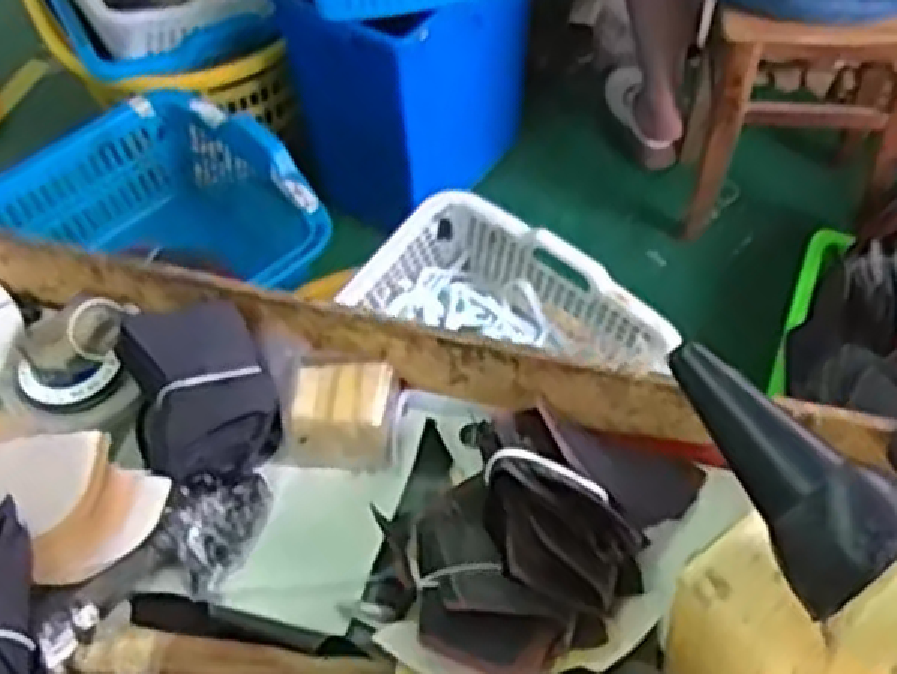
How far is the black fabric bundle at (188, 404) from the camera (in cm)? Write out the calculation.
Edge pixels: (193, 304), (193, 485)
Actual size ≈ 11.4 cm
Size in pixels = 485 - 304 = 181 px
Focal length ≈ 1040 px
Distance = focal length * actual size / size in pixels = 1040 * 11.4 / 181 = 65.5 cm
